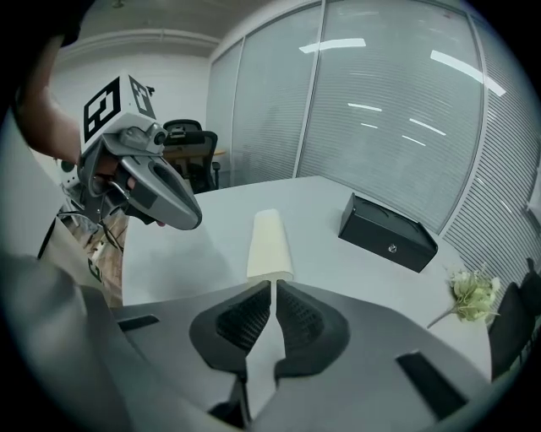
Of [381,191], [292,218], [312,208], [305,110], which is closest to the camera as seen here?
[292,218]

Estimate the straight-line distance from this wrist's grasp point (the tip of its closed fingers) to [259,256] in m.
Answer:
0.083

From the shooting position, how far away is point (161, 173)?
0.128m

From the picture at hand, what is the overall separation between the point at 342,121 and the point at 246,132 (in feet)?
3.586

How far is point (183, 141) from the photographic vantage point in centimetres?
68.9

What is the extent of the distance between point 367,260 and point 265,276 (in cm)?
23.0

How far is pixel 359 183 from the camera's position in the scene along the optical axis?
72.5 cm

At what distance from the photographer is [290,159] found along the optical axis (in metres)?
1.065

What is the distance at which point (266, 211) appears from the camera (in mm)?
295

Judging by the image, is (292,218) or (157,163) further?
(292,218)

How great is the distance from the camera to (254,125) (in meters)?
1.227

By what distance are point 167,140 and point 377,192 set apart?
53.79 inches

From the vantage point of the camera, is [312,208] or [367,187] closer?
[312,208]

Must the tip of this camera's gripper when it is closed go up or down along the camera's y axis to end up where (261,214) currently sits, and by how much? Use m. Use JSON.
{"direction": "up", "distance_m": 0.059}

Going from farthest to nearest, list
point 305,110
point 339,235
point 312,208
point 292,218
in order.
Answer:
point 305,110 > point 312,208 > point 292,218 > point 339,235

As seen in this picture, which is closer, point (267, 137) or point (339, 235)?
point (339, 235)

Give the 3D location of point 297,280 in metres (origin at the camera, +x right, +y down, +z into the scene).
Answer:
(0.040, 0.098, 0.186)

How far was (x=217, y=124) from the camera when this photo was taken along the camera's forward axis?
175.0 cm

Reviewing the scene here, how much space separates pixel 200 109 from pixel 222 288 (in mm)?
3068

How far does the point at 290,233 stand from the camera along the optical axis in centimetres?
28.6

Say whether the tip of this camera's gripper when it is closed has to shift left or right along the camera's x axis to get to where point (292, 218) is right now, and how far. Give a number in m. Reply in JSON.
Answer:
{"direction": "right", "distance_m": 0.059}

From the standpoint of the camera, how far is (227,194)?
1.350 feet

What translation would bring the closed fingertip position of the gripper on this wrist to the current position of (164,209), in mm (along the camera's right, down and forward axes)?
(-100, -61, -1)

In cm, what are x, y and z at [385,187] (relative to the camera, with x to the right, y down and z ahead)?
(68.1, -17.9, 61.5)

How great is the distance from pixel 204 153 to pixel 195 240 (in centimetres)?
89.7

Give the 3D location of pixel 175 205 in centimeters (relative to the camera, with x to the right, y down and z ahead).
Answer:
(-9.6, -1.2, 11.0)

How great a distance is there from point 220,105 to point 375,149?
2.191 m
